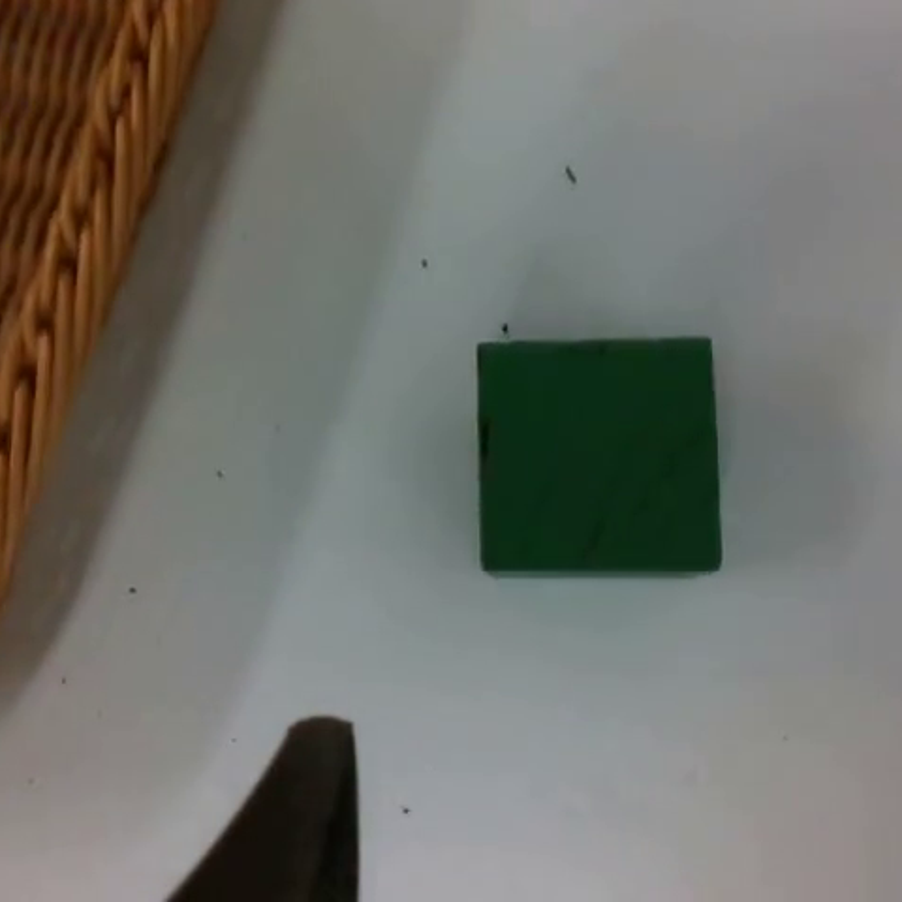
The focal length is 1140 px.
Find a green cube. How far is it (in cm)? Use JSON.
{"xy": [598, 431], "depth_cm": 23.6}
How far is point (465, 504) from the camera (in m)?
0.289
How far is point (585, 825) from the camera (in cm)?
27.5
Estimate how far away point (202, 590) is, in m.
0.294
